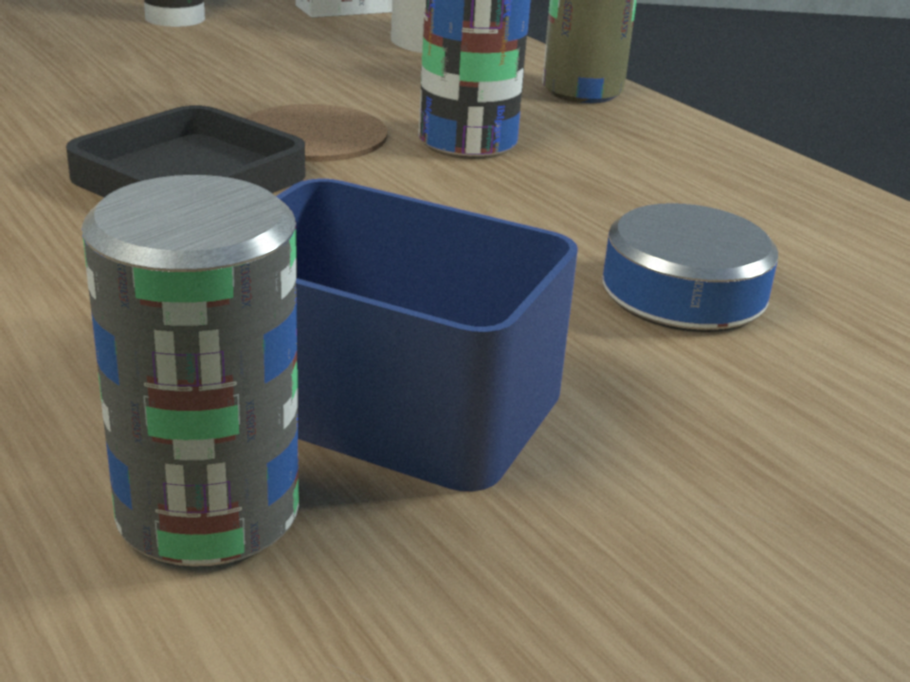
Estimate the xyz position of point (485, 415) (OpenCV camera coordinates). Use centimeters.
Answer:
(1.1, 2.8, 43.3)

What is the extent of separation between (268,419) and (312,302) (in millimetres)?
68

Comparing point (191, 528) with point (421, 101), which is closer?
point (191, 528)

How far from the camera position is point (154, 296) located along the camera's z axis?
1.134 ft

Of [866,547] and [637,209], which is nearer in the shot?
[866,547]

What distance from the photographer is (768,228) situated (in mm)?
684

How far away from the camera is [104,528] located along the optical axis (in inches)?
16.48

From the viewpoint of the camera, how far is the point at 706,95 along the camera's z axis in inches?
113.36

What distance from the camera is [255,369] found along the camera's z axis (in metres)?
0.369

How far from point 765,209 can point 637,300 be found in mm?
180

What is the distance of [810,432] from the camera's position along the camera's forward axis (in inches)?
19.66

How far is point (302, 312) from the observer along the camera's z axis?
0.442 metres

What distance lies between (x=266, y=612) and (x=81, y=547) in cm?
7.5

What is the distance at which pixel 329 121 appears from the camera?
785 millimetres

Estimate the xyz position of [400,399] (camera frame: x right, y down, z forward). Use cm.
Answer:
(-2.1, 2.2, 44.0)

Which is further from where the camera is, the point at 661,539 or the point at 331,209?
the point at 331,209

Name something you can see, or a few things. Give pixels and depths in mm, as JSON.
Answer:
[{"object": "tray", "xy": [186, 151], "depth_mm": 727}]

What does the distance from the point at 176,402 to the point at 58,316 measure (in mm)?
210
